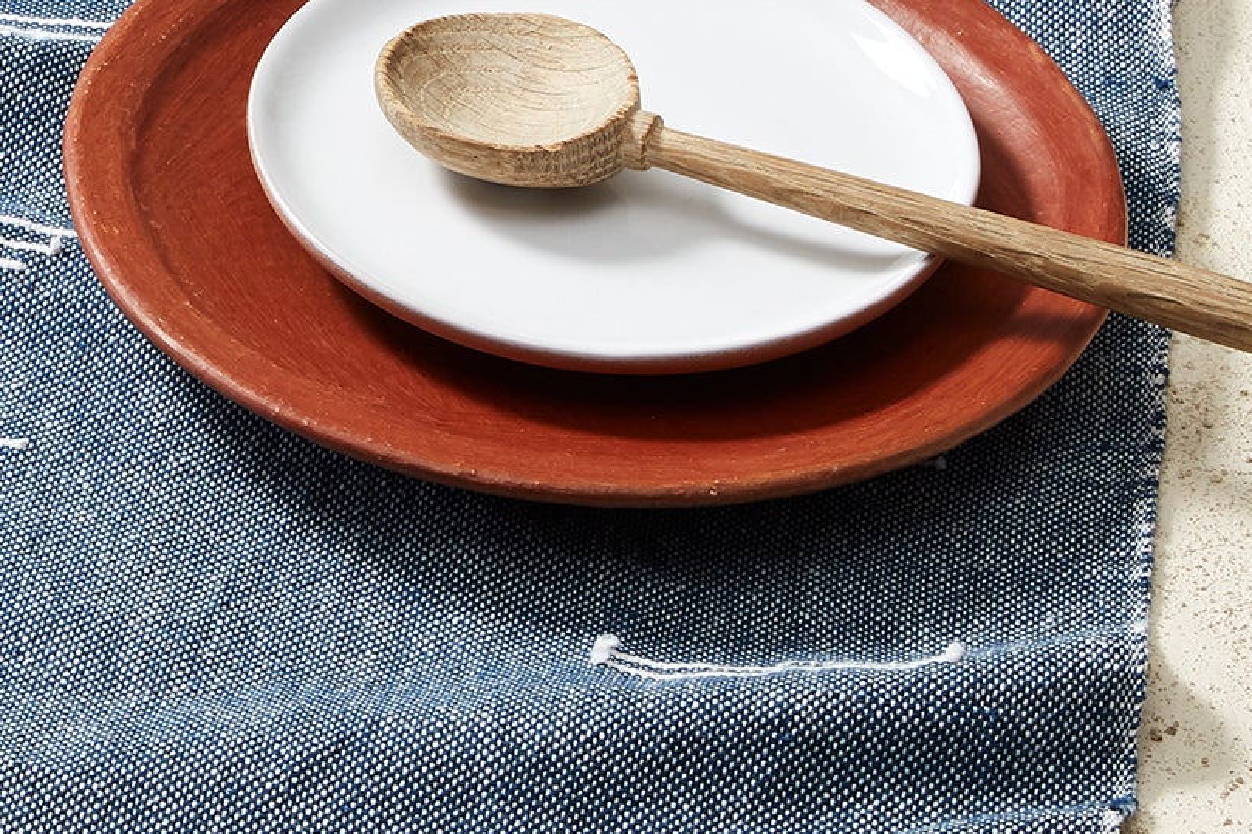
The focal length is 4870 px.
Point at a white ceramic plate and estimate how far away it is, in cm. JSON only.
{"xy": [624, 225], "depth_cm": 88.8}
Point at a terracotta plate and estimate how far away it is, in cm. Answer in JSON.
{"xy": [520, 410], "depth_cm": 87.3}
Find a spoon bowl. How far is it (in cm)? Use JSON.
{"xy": [513, 96], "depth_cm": 89.0}
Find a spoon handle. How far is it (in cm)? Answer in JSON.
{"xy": [1019, 251], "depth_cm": 85.8}
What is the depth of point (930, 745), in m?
0.856
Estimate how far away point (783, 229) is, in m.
0.882
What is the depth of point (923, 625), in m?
0.882
